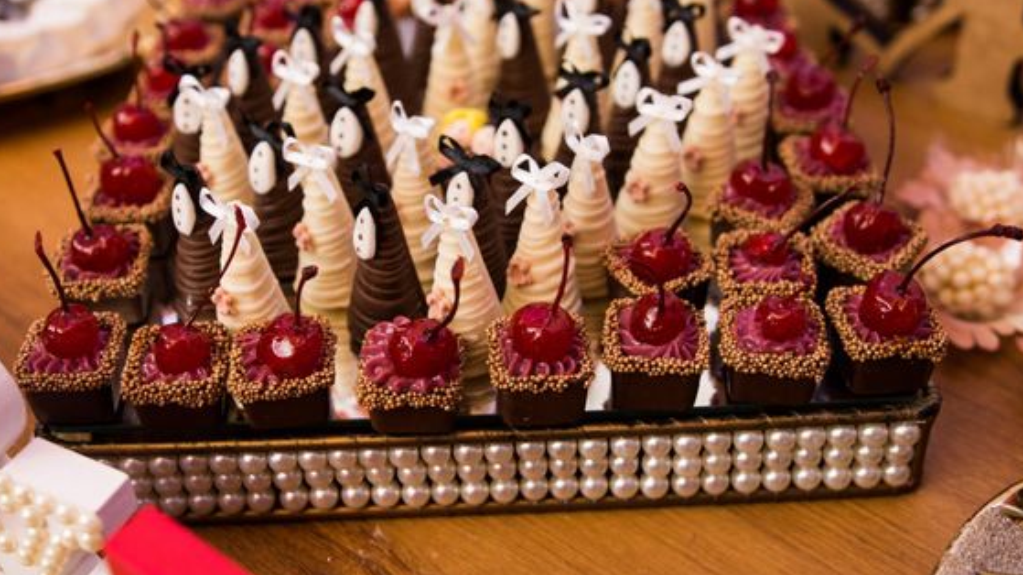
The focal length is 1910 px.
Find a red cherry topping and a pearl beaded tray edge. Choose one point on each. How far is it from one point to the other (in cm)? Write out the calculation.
Red cherry topping: pixel (66, 319), depth ≈ 58.6 cm
Pearl beaded tray edge: pixel (538, 469), depth ≈ 59.5 cm
Difference in the image plane ≈ 15.3 cm
Depth difference = 59.5 − 58.6 = 0.9 cm
Distance = √(difference in the image plane² + depth difference²) = √(15.3² + 0.9²) = 15.3 cm
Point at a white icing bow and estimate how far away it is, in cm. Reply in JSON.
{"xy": [407, 136], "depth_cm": 62.7}
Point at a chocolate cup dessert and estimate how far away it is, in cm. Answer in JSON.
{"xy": [881, 352], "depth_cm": 57.6}
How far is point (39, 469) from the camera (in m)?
0.539
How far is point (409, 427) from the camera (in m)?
0.582
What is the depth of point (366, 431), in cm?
58.9
